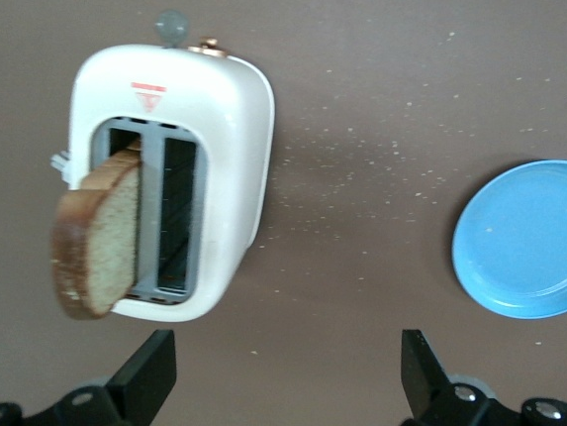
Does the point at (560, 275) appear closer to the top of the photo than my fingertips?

Yes.

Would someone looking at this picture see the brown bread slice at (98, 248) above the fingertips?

Yes.

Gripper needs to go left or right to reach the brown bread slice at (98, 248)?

Left.

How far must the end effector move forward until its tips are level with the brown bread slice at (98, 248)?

82 millimeters.

